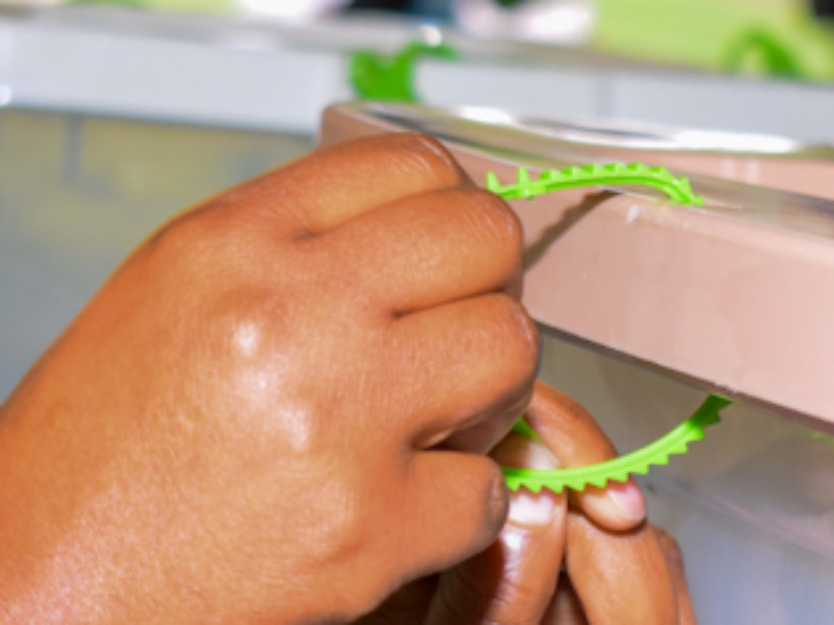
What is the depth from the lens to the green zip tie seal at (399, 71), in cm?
66.1
